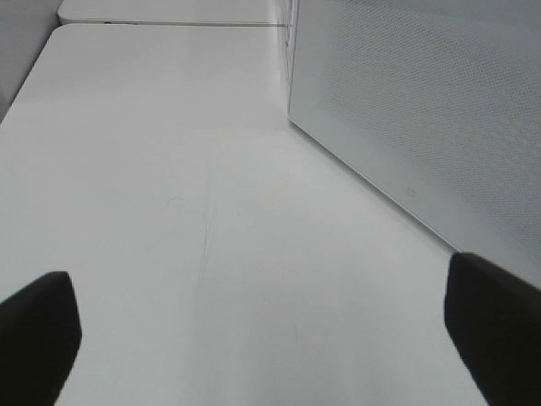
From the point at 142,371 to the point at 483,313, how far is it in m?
0.314

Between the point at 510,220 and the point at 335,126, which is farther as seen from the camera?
the point at 335,126

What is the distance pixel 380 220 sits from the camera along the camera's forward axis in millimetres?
468

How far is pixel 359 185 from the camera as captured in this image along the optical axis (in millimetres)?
498

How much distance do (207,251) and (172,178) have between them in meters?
0.105

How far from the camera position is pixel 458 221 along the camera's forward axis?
421 mm

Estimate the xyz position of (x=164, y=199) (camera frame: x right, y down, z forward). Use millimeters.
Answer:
(-110, -3, 474)

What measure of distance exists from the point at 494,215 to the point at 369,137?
13.5 centimetres

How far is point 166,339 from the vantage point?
38.0 centimetres

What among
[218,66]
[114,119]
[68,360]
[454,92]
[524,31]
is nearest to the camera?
[68,360]

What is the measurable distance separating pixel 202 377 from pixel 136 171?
24.0 cm

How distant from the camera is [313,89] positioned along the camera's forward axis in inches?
19.07

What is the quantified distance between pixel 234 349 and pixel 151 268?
0.109 m

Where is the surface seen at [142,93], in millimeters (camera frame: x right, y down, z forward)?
(-167, -143, 587)

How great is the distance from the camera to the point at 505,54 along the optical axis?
1.007 ft

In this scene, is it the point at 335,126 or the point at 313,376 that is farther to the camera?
the point at 335,126

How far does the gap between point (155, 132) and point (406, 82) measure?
0.980ft

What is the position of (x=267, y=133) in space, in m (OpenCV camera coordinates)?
(-0.004, -0.084, 0.547)

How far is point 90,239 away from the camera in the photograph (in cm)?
44.0

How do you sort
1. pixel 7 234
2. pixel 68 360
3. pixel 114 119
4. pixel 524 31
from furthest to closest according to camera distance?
pixel 114 119 > pixel 7 234 > pixel 524 31 > pixel 68 360

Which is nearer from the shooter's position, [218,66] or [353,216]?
[353,216]

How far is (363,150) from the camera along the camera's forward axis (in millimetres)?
472

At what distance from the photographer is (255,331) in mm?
387
